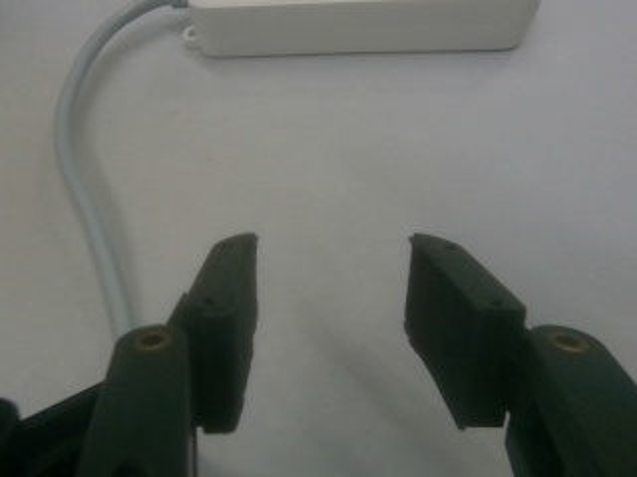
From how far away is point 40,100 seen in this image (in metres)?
0.212

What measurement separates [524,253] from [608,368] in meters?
0.103

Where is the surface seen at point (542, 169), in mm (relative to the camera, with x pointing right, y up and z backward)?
(91, 28, -181)

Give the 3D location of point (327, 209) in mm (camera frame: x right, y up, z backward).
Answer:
(3, 11, -172)

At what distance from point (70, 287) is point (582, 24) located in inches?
10.74

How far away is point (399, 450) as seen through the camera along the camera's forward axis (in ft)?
0.420

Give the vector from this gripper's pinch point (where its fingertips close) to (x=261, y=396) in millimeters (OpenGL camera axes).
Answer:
(-20, -44, -23)

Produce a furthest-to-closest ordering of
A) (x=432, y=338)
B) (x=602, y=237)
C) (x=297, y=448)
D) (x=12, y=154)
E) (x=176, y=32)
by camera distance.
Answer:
(x=176, y=32) → (x=12, y=154) → (x=602, y=237) → (x=297, y=448) → (x=432, y=338)

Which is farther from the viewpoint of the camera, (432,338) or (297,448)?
(297,448)

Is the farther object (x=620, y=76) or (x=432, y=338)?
(x=620, y=76)

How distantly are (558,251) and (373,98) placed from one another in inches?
4.06

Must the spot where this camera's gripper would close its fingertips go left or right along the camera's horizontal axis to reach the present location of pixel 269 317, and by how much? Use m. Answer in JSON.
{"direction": "left", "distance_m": 0.019}

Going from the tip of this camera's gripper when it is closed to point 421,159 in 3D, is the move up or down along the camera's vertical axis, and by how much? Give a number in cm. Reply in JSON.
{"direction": "up", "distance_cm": 4.0}

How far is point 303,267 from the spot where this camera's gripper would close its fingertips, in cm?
4.7

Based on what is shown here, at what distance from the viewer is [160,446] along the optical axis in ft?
0.163

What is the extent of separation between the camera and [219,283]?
0.079m

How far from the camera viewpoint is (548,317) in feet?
0.488

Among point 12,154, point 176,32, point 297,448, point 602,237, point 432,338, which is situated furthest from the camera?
point 176,32

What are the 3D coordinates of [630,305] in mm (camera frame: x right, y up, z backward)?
(104, -22, -150)

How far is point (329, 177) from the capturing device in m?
0.181

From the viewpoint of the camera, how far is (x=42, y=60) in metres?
0.229

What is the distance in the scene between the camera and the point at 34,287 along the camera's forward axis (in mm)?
156

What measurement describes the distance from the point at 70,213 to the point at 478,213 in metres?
0.165

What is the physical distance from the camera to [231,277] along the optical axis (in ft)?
0.265

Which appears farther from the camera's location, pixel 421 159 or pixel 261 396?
pixel 421 159

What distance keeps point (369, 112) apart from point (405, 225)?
63 millimetres

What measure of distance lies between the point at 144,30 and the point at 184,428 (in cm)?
24.9
